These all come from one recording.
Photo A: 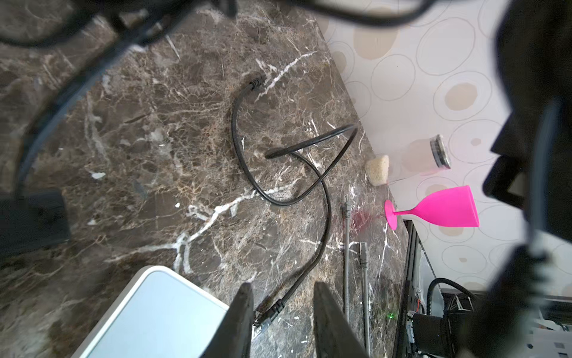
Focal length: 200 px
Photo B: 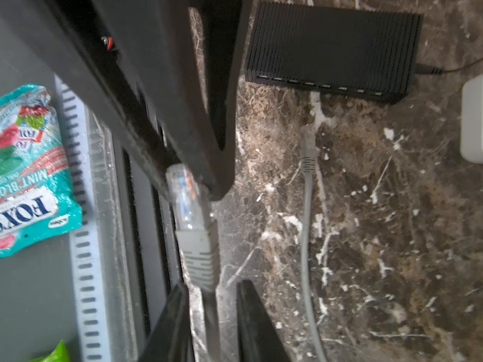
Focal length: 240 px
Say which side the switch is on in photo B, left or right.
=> right
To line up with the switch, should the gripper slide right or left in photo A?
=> left
